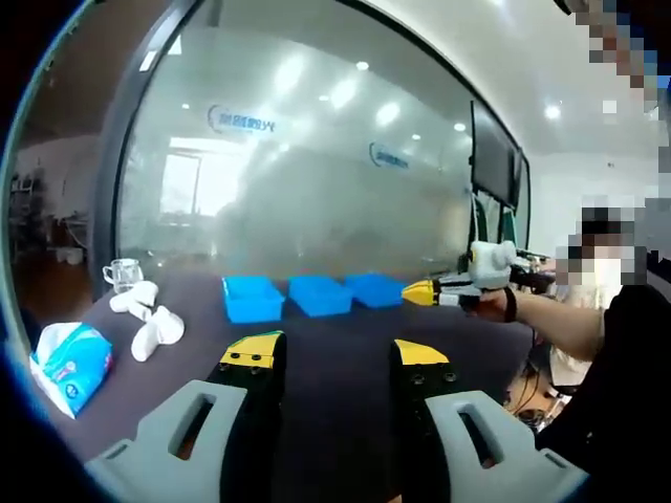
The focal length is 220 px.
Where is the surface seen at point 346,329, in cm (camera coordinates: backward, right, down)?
(-44.3, 1.1, 17.9)

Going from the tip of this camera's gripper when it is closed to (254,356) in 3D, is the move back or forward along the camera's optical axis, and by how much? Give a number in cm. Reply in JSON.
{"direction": "back", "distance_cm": 4.4}

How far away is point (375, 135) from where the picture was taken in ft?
2.885

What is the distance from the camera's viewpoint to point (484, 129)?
73.0 cm

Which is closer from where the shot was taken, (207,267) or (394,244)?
(207,267)

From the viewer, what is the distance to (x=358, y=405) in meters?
0.221

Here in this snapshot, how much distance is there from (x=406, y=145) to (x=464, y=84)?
1176mm

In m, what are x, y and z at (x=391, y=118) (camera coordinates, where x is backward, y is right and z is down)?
(-0.913, 0.240, -0.598)

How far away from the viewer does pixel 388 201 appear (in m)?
0.962

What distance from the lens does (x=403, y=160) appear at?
38.61 inches

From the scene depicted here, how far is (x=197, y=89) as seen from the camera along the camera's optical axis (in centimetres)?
48.6

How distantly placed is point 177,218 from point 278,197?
0.347 m

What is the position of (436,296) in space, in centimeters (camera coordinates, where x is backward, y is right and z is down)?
(-32.5, 15.3, 8.2)

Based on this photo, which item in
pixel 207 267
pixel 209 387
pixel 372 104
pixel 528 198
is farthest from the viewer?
pixel 528 198

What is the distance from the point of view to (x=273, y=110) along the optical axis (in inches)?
25.32

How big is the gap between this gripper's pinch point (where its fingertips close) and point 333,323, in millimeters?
363

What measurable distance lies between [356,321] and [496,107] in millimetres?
2419

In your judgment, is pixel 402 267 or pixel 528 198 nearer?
pixel 402 267

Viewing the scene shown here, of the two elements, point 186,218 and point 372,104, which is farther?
point 372,104

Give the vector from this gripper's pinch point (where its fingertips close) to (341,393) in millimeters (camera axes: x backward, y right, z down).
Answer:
(-119, 3, 145)

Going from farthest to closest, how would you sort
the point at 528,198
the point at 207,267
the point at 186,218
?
the point at 528,198 > the point at 207,267 > the point at 186,218

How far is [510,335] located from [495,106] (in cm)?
226.4

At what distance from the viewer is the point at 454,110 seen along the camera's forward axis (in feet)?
3.915

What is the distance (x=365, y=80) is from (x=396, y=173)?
1.569 feet

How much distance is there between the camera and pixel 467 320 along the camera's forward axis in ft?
1.655

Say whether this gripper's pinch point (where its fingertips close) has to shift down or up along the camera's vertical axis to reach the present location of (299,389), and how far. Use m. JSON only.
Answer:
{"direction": "down", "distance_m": 0.139}

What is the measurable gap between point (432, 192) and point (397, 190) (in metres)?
0.282
